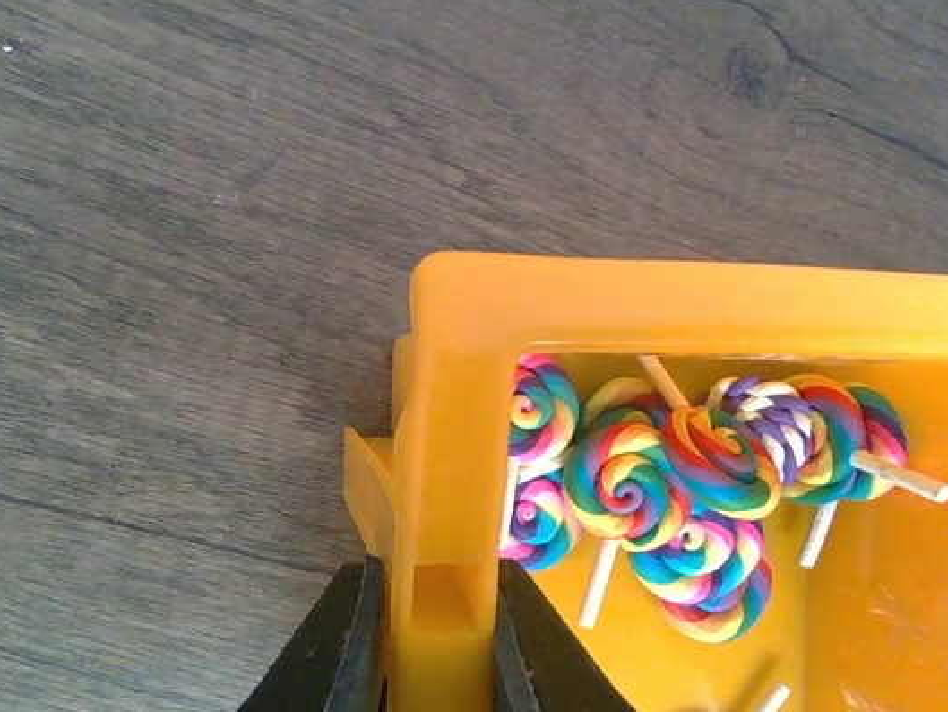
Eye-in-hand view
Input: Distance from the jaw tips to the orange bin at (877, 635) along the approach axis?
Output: 3.9 cm
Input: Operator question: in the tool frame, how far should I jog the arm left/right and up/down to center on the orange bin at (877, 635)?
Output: right 9.7 cm, down 4.9 cm
